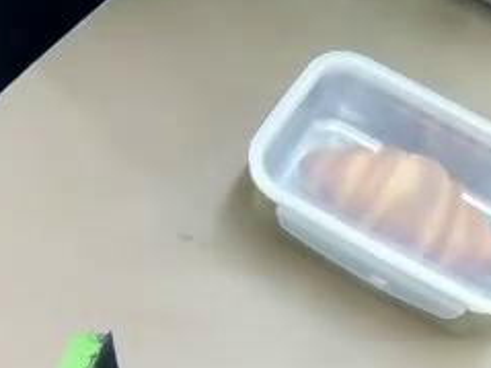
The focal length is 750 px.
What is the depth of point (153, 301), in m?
0.426
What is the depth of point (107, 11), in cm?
56.0
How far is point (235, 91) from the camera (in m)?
0.537
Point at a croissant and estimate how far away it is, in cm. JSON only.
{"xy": [393, 192], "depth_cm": 46.0}
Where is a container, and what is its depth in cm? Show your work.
Location: (346, 101)
Edges: (361, 280), (455, 104)
Size in pixels = √((455 - 361)² + (280 - 104)²) = 200 px
True size ≈ 13.1 cm
Depth = focal length × true size / size in pixels = 750 × 13.1 / 200 = 49.1 cm
